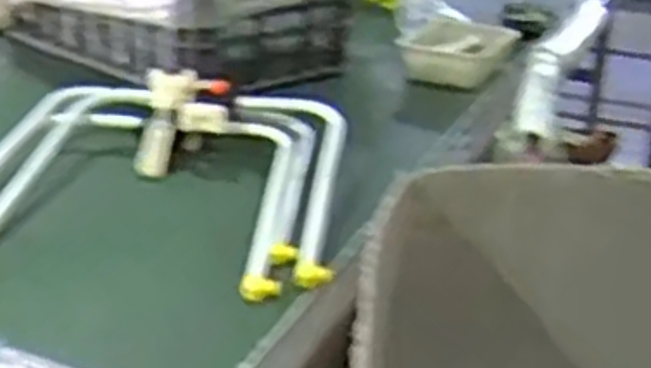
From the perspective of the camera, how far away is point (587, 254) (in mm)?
1643

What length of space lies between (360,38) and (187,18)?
0.514 meters

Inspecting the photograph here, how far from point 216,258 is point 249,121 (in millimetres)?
237

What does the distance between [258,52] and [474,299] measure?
784 mm

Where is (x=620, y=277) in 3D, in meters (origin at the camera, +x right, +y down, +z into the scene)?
(0.465, 0.146, 1.670)

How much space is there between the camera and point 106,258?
65.66 inches

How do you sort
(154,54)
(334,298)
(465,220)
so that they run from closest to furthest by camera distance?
(334,298)
(465,220)
(154,54)

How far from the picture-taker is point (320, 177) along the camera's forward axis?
1.630m

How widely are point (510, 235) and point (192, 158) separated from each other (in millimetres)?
530

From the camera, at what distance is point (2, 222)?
1642mm

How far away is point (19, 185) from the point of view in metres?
1.665

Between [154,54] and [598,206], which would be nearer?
[598,206]

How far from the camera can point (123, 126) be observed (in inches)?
68.59

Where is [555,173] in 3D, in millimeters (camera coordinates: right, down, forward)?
(316, -14, 1472)

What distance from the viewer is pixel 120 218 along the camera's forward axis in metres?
1.688

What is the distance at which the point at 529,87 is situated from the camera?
2461 mm

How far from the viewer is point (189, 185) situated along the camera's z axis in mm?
1696

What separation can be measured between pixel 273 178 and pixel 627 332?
0.643 metres

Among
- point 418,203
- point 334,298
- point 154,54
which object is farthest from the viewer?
point 154,54

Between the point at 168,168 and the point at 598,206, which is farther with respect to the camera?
the point at 168,168

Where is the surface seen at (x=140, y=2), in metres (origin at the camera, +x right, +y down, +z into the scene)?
(-0.337, -0.330, 2.011)

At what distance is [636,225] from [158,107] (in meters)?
0.779
